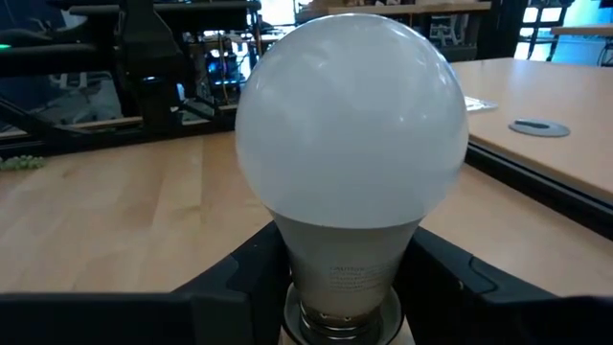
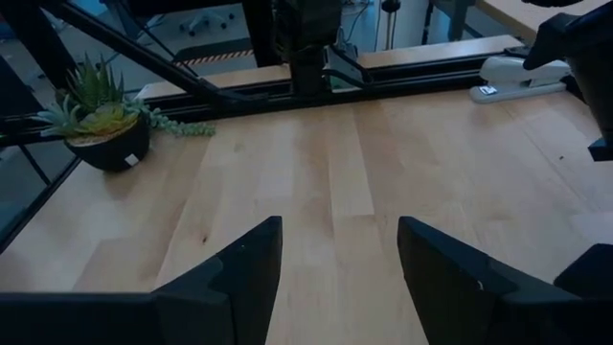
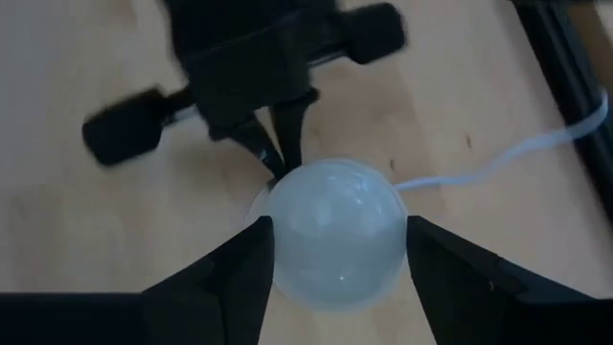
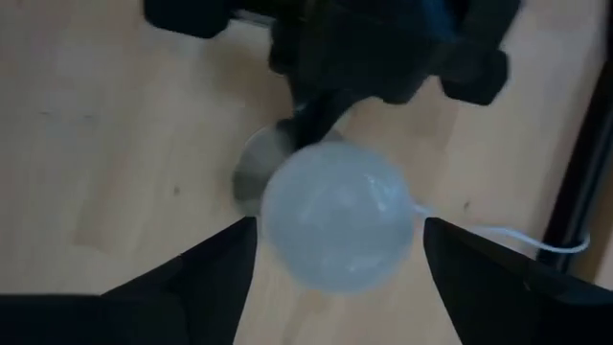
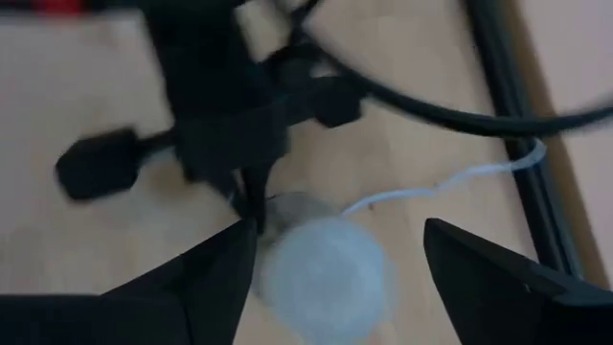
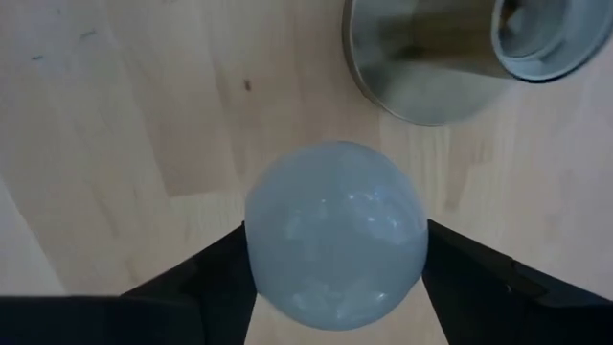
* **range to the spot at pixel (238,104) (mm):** 172
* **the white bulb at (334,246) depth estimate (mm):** 79
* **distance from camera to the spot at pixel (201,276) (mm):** 64
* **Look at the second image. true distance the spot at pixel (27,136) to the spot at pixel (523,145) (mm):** 767
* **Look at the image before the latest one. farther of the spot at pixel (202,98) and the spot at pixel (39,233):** spot at pixel (39,233)
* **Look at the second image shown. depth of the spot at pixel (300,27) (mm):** 398
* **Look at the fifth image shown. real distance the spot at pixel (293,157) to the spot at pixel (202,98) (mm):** 145
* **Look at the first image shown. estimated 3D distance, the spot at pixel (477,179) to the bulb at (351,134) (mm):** 319
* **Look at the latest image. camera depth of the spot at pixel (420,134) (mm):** 188
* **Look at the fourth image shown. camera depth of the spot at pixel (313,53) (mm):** 105
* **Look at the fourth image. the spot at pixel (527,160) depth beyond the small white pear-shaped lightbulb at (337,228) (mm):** 160
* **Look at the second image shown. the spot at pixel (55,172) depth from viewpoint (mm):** 463
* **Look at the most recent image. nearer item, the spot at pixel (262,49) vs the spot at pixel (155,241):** spot at pixel (262,49)
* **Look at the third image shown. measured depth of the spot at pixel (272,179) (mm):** 248
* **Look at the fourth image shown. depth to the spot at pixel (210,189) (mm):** 239
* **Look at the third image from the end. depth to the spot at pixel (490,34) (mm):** 103
